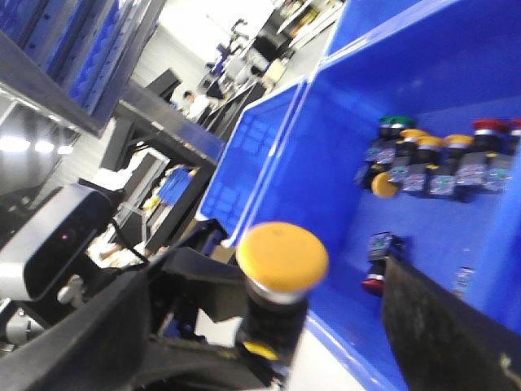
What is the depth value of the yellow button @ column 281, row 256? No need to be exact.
Around 17 cm.
